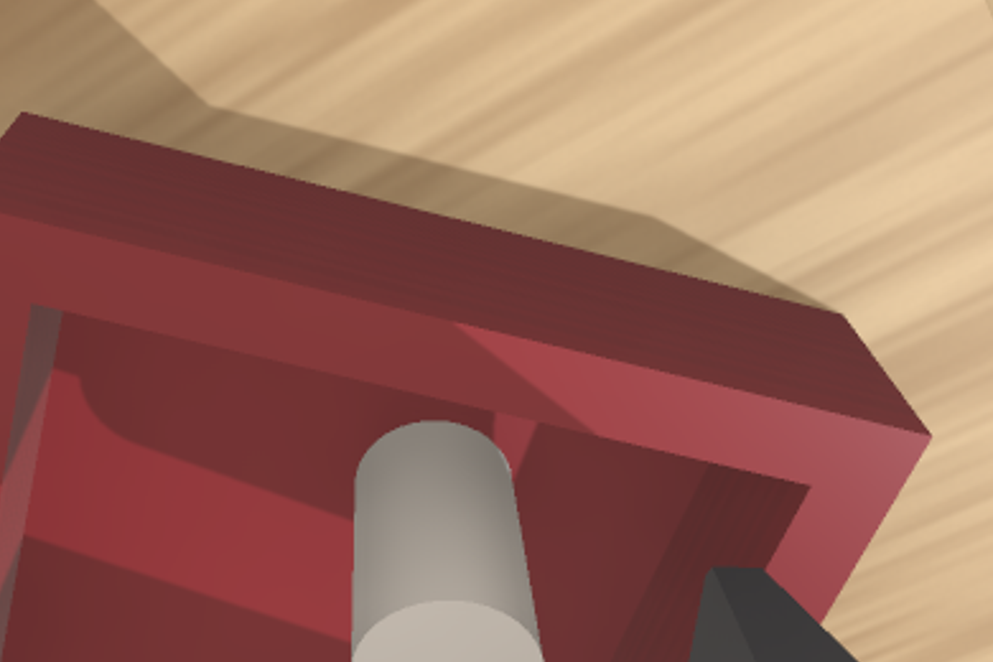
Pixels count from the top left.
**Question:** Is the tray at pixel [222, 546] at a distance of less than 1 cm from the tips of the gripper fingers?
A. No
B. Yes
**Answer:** A

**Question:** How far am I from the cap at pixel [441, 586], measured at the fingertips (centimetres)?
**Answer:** 1.3 cm

